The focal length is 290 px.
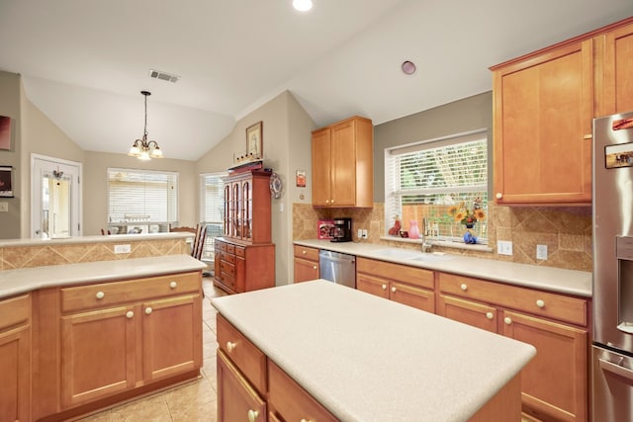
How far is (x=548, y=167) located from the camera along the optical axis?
2.00 m

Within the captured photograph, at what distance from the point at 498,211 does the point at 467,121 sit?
0.94m

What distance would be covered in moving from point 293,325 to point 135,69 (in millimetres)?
3935

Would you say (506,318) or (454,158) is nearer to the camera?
(506,318)

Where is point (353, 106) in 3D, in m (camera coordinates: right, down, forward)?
(0.47, -1.34, 3.75)

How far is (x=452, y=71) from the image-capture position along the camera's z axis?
272 cm

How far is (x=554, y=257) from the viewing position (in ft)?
7.44

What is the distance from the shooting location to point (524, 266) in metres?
2.35

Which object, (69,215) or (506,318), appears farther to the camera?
(69,215)

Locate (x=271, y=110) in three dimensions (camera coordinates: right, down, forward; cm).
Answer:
(-68, -153, 445)

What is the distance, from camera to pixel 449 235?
3.16 meters

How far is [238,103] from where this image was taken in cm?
478

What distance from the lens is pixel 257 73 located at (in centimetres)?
373

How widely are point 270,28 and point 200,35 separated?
71 centimetres

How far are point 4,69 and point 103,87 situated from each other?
98 cm

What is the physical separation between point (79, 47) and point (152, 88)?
107 centimetres

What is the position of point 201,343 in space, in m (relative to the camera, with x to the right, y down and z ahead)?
(-0.92, 1.05, 2.33)

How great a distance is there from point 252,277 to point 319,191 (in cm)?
154

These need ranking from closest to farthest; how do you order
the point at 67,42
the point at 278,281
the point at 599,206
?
the point at 599,206 < the point at 67,42 < the point at 278,281

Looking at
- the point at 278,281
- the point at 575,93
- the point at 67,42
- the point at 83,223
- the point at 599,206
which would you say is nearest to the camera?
the point at 599,206

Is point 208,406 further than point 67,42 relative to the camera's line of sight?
No

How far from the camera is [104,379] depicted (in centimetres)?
197

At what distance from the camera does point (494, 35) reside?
2314 millimetres
